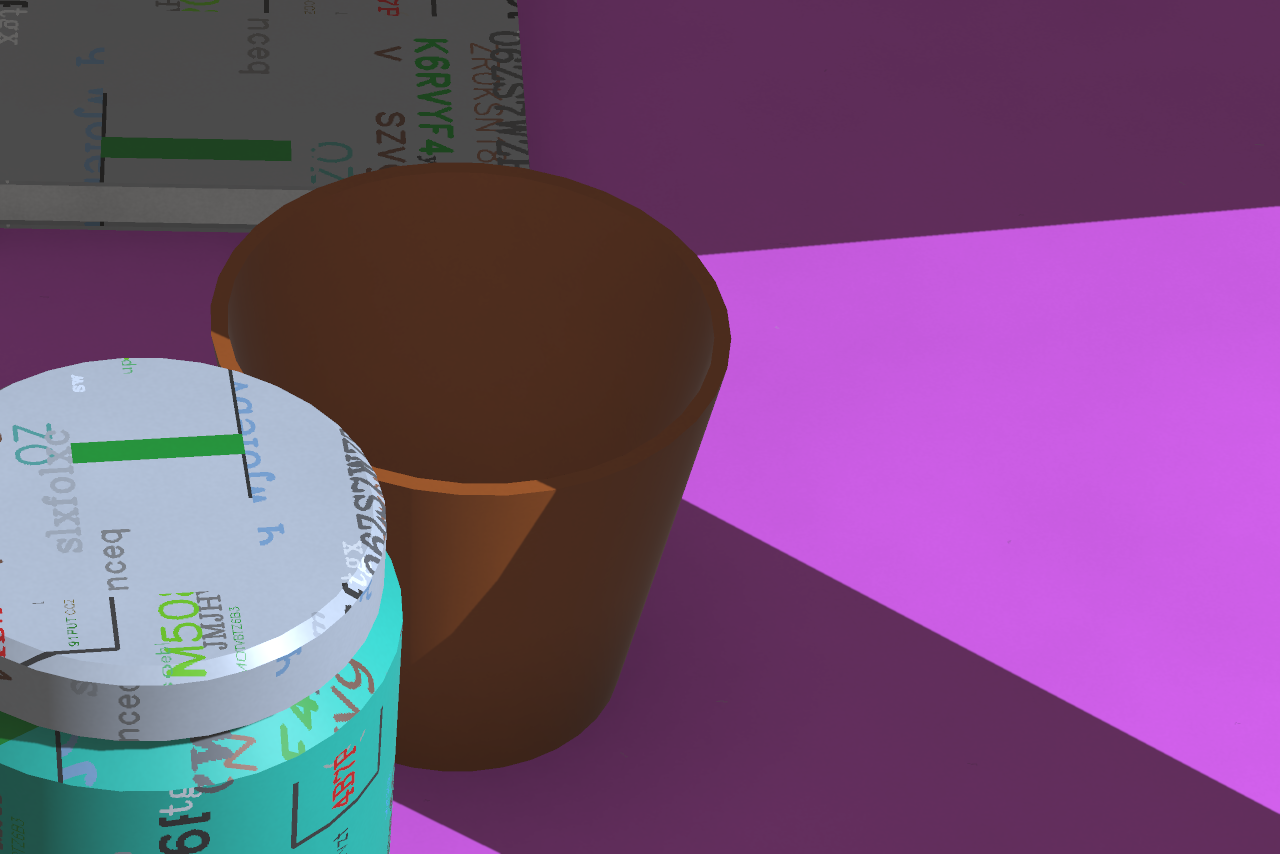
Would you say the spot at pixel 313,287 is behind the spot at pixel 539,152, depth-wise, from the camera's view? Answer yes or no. No
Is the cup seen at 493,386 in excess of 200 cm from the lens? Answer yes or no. No
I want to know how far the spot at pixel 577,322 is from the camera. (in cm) 85.4 cm
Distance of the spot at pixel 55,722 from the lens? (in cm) 65.8 cm
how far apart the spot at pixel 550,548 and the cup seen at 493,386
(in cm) 8.0 cm
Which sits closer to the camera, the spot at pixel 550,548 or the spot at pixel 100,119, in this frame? The spot at pixel 550,548
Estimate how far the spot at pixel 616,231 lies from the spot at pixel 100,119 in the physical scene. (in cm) 16.1 cm
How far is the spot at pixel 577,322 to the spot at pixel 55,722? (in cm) 21.8 cm
